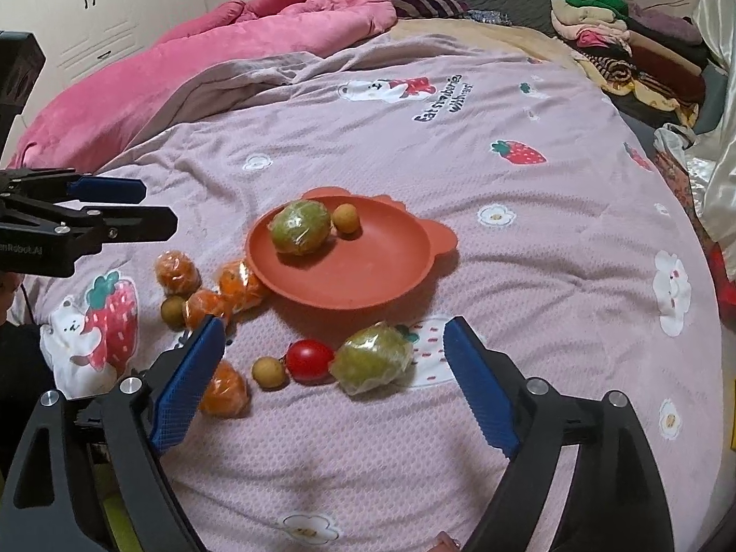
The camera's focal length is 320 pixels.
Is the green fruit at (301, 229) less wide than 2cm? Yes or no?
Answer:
no
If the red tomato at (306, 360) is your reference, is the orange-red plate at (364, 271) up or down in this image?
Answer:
up
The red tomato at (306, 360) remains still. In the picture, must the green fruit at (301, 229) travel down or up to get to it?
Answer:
down
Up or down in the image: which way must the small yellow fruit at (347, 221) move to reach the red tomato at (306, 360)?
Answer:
down
